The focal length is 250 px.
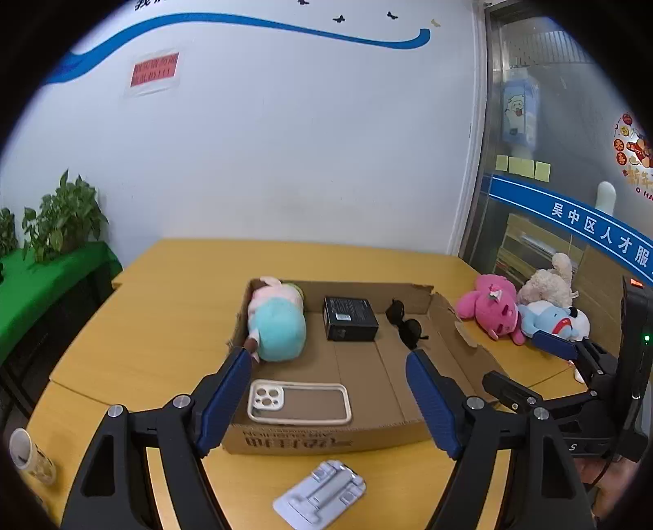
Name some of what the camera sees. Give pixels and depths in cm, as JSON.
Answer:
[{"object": "grey folding stand", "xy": [320, 495], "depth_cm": 20.6}, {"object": "black box", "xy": [350, 318], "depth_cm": 47.3}, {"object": "shallow cardboard box", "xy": [444, 326], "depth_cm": 51.1}]

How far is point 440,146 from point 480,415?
3.404 ft

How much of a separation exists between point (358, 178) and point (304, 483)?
2.911 feet

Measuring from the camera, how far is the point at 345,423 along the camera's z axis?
31.0cm

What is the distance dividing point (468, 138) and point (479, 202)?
292mm

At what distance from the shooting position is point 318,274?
28.41 inches

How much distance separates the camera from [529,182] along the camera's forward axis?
669mm

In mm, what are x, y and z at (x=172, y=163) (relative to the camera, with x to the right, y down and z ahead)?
(-554, -422, 696)

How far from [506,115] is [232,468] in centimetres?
138.9

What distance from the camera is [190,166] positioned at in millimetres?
720

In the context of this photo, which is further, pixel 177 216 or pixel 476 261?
pixel 476 261

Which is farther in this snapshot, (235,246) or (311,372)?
(235,246)

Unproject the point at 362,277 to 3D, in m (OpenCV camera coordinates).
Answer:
(0.104, -0.012, 0.741)

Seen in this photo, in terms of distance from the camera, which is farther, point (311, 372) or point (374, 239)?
point (374, 239)

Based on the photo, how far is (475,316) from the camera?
1.935 ft

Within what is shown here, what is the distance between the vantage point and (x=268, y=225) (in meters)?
0.888

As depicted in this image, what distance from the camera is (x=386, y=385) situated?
38.4cm

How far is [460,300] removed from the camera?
0.619 meters
